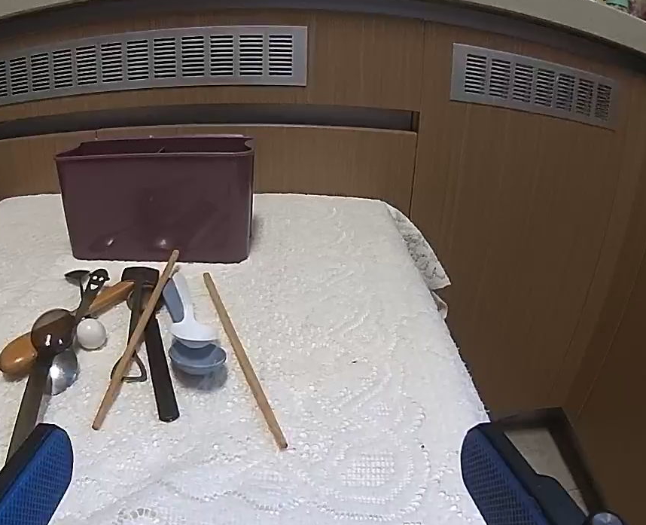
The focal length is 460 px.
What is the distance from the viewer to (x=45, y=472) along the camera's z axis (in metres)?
0.083

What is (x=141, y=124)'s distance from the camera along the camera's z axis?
0.574 metres

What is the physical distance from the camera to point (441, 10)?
528 mm

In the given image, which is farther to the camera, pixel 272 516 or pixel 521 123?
pixel 521 123

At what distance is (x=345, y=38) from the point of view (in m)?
0.541

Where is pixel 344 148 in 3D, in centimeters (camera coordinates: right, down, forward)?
(3.0, -15.1, 60.2)

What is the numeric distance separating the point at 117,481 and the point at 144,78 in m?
0.510

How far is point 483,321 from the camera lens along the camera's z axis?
28.94 inches

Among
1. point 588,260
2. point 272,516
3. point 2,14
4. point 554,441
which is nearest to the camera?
point 272,516

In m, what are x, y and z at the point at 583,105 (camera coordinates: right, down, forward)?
(0.395, -0.235, 0.587)

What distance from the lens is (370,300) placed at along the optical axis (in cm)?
37.9

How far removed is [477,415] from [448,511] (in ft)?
0.255

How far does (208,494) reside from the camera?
19.7 cm

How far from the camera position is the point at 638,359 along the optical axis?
0.635 metres

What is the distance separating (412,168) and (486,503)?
56.3 centimetres

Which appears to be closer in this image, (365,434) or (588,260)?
(365,434)

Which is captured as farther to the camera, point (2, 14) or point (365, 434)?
point (2, 14)

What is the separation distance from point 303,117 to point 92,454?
48.7 centimetres

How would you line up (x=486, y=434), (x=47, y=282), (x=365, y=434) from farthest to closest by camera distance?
(x=47, y=282) > (x=365, y=434) > (x=486, y=434)

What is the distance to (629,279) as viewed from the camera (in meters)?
0.675

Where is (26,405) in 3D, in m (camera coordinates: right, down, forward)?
(-0.168, 0.081, 0.217)

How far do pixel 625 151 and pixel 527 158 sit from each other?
194mm

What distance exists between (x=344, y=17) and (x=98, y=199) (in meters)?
0.374
